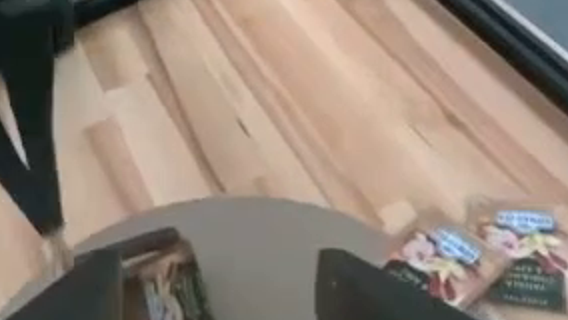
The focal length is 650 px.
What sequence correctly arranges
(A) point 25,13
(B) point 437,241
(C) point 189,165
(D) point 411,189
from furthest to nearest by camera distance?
1. (C) point 189,165
2. (D) point 411,189
3. (B) point 437,241
4. (A) point 25,13

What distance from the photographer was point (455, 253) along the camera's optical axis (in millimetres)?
439

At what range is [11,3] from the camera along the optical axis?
8.18 inches

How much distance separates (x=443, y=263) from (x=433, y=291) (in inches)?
0.82

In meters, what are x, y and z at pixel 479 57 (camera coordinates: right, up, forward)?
(0.149, 0.081, 0.545)

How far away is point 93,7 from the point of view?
627 millimetres

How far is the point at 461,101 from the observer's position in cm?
52.1

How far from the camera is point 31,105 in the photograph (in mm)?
213

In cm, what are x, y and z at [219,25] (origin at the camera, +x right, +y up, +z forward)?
(-6.2, 12.5, 60.3)

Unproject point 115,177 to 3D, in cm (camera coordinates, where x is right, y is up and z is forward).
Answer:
(-13.7, -1.4, 51.0)

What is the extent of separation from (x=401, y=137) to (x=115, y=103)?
0.242m

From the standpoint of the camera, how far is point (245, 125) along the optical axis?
529mm

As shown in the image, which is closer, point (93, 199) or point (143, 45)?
point (93, 199)

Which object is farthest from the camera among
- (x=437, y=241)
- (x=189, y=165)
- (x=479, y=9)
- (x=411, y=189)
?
(x=479, y=9)

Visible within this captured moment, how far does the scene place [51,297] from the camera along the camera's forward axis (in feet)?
0.259

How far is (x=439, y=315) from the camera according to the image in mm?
84

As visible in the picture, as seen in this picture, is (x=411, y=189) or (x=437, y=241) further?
(x=411, y=189)

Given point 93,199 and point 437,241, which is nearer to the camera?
point 437,241

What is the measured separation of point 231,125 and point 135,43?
14.6 cm

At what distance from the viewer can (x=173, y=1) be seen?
24.92 inches

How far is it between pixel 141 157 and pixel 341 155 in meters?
0.159

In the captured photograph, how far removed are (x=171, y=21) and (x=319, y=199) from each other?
24.9cm

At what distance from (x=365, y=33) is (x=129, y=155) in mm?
226
